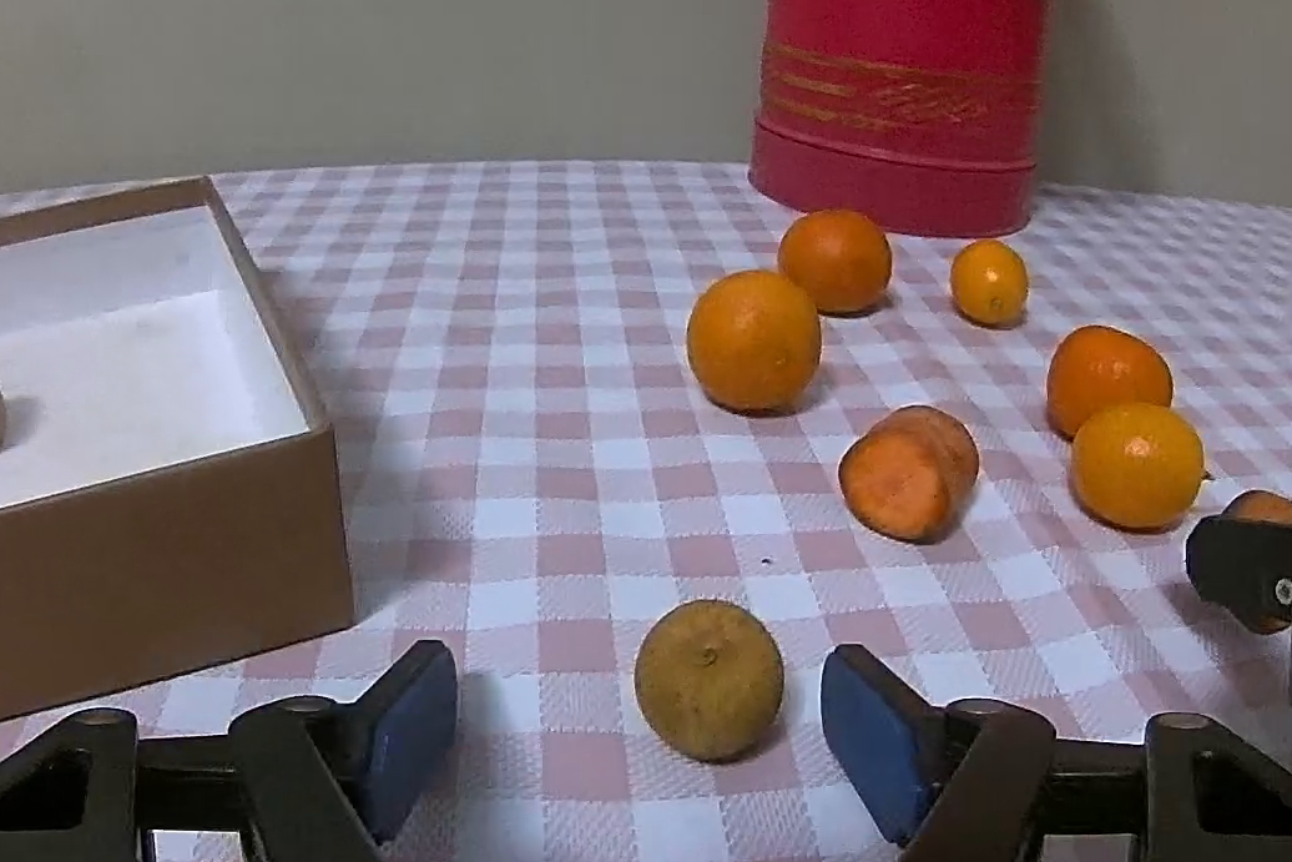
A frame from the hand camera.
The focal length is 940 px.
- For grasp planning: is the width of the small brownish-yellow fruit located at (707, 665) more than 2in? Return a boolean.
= false
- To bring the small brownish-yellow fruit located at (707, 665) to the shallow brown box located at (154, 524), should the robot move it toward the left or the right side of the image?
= left
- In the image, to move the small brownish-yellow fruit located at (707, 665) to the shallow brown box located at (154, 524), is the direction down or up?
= up
